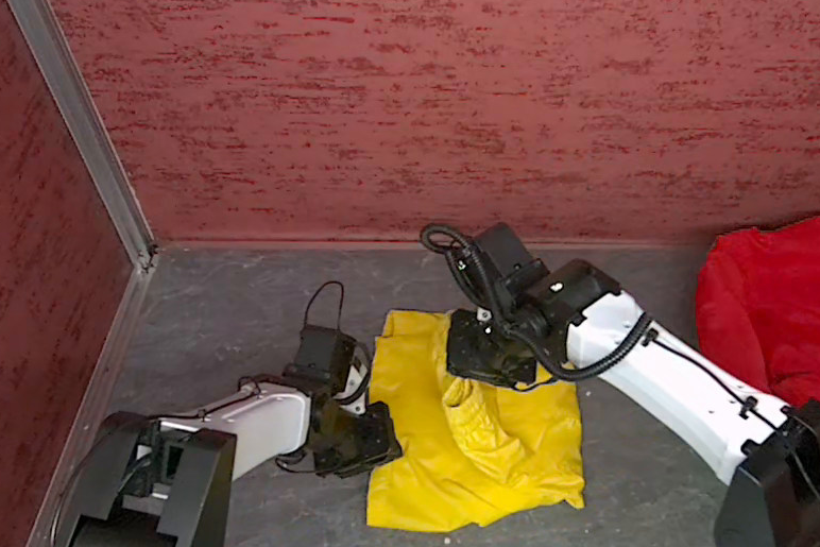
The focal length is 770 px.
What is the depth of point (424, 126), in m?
1.092
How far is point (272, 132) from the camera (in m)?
1.103
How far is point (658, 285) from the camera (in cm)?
120.2
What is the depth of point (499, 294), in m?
0.715
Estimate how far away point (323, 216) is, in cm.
123.0
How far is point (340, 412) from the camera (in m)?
0.849
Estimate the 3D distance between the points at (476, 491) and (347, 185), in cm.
52.0
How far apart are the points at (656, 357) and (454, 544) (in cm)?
42.6
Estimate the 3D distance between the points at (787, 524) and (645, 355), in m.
0.160
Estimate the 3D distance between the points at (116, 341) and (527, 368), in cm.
69.8
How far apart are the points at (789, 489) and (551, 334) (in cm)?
22.8
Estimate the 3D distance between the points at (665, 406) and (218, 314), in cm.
76.8
